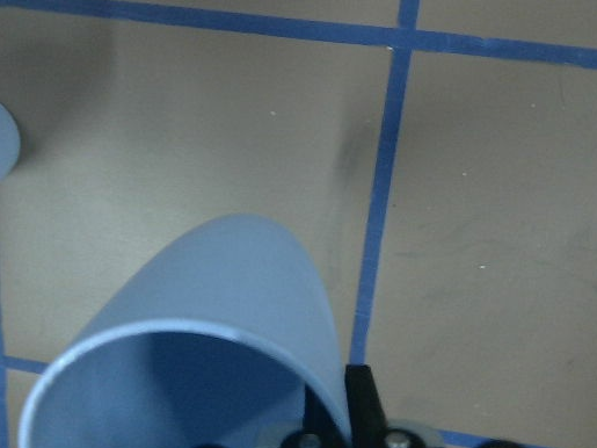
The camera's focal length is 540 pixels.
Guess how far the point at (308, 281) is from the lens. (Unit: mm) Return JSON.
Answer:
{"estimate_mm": 192}
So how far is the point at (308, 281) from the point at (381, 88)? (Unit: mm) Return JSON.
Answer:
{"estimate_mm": 139}
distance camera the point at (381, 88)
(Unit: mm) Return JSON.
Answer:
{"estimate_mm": 287}
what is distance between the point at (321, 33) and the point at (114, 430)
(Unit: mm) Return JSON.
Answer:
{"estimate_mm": 211}
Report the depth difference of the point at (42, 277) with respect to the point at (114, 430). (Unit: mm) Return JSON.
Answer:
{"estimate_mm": 179}
